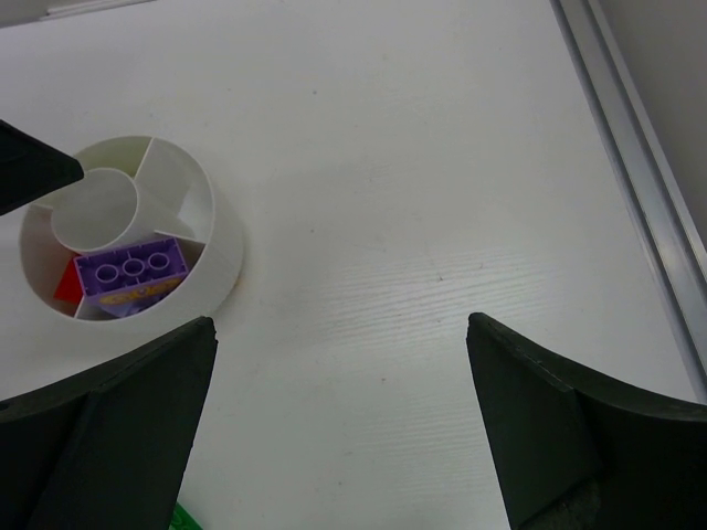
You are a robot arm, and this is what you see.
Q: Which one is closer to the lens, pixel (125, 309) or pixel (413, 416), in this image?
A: Pixel (125, 309).
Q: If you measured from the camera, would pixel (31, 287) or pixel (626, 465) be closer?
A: It looks like pixel (626, 465) is nearer.
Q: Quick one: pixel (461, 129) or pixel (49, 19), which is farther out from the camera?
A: It would be pixel (49, 19).
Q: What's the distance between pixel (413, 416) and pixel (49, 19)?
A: 23.8 in or so.
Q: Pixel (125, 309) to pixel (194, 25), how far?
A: Straight line: 14.2 in.
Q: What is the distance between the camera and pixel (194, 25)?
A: Depth: 19.3 in.
